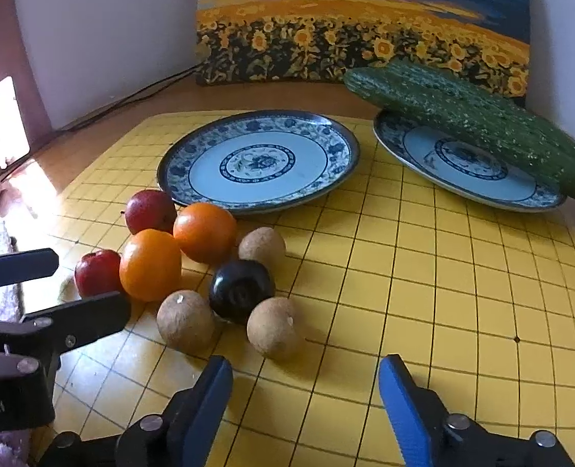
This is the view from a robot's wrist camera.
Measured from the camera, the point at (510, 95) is 333 millimeters away.
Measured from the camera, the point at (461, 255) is 159 millimeters away.
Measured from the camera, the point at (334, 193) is 204 millimeters away.
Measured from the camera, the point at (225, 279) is 125 millimeters away.
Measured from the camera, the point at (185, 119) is 328 millimeters away.
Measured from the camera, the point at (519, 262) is 152 millimeters away.
